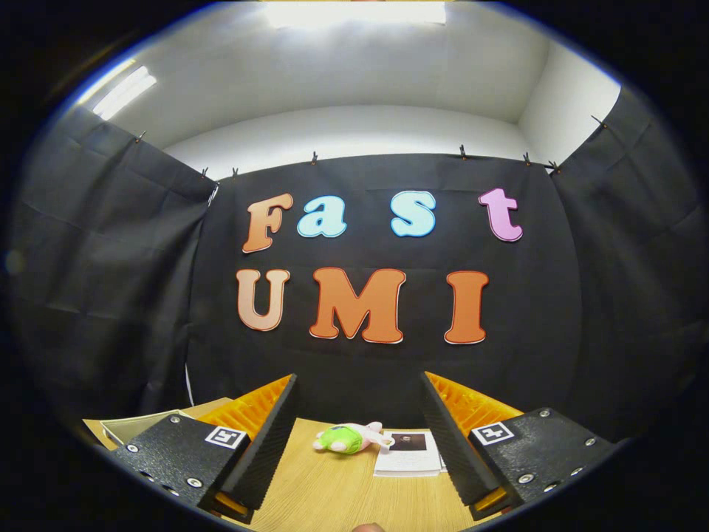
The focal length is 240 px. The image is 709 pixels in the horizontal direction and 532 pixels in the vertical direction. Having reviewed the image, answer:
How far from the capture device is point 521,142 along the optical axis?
160.6 cm

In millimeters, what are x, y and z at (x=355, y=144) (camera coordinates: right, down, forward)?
(3, -1118, 1716)

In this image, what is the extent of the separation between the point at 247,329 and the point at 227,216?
0.77 meters

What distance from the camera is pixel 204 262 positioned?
114.8cm

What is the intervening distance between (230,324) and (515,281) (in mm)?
1272

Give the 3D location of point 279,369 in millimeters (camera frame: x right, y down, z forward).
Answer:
(-310, 483, 875)

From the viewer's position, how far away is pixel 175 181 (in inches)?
42.83

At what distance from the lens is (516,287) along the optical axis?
80.1 cm

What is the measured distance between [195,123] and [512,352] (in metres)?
3.82

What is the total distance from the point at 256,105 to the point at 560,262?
10.066 feet

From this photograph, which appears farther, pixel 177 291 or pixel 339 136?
pixel 339 136

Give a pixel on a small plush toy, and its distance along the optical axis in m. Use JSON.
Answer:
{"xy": [349, 437], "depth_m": 0.460}

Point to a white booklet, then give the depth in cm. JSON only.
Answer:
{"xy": [408, 452], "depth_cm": 43.8}

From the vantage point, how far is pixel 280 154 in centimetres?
177.9

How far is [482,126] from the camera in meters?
1.72

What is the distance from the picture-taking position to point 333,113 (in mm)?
1981

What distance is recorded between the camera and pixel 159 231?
97.0cm

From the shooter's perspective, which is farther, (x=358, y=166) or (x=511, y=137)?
(x=511, y=137)

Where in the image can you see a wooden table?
(338,494)

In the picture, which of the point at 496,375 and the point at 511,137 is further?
the point at 511,137
